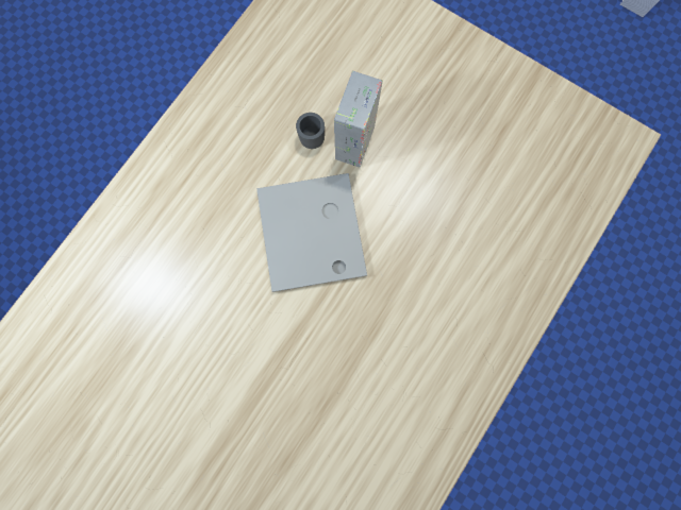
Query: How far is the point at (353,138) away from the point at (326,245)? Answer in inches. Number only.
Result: 5.8
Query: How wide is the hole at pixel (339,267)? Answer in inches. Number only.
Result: 0.8
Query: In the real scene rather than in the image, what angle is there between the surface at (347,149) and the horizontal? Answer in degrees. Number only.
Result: 90
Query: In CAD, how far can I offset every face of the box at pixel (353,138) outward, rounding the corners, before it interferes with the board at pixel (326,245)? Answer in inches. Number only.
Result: 0.6
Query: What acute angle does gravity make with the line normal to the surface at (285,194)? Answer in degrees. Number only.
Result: 0
